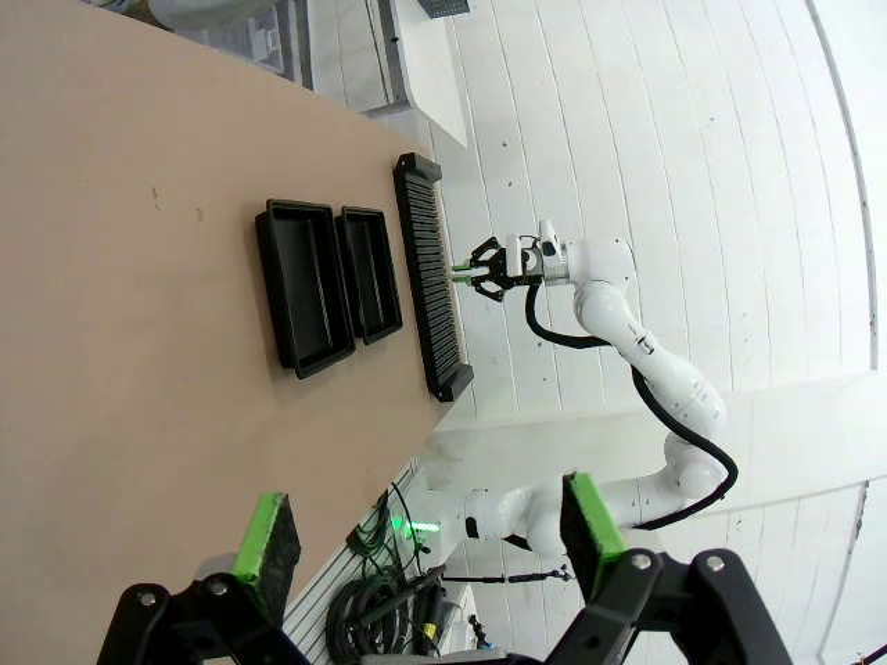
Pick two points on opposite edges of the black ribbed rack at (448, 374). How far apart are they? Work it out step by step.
Real size ≈ 47.6 cm
Opposite edges: (413, 154), (452, 400)
Size in the image = √((452 - 413)² + (400 - 154)²) = 249 px
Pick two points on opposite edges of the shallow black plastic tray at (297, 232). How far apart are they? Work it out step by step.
Real size ≈ 19.1 cm
Opposite edges: (290, 202), (319, 370)
Size in the image = √((319 - 290)² + (370 - 202)²) = 170 px
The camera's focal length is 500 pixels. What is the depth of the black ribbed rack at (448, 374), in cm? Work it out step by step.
Distance from the camera = focal length · real size / size in the image = 500 · 47.6 / 249 = 95.6 cm
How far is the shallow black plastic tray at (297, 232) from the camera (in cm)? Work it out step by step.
Distance from the camera = focal length · real size / size in the image = 500 · 19.1 / 170 = 56.2 cm
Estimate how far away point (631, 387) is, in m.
2.017
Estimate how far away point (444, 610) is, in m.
1.165
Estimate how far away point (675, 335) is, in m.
1.954
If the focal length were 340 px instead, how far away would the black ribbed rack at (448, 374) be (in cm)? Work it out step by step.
Distance from the camera = focal length · real size / size in the image = 340 · 47.6 / 249 = 65.0 cm
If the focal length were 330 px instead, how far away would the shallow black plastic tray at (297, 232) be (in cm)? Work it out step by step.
Distance from the camera = focal length · real size / size in the image = 330 · 19.1 / 170 = 37.1 cm
